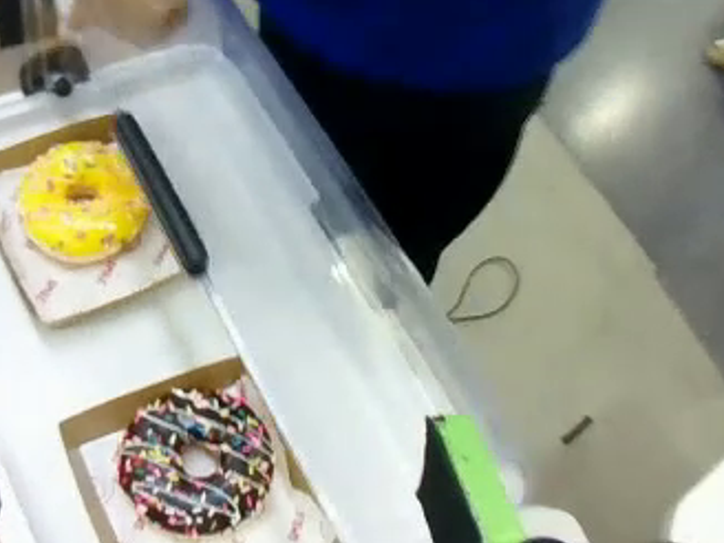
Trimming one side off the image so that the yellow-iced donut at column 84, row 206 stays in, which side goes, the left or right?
right
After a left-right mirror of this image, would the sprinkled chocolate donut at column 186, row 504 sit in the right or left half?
right
